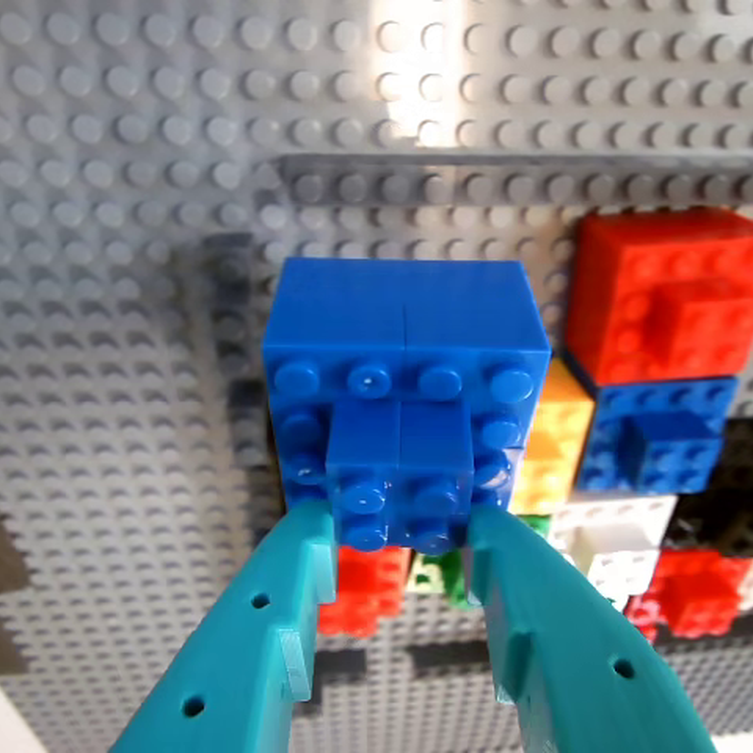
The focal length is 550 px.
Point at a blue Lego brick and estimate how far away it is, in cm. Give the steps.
Location: (669, 455)
Endpoints: (670, 413), (670, 491)
Size in the image = 491 - 413 = 78 px
Physical size ~ 1.7 cm
Depth = focal length * physical size / size in the image = 550 * 1.7 / 78 = 12.0 cm
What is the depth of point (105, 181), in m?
0.101
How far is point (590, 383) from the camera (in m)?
0.118
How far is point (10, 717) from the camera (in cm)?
20.5
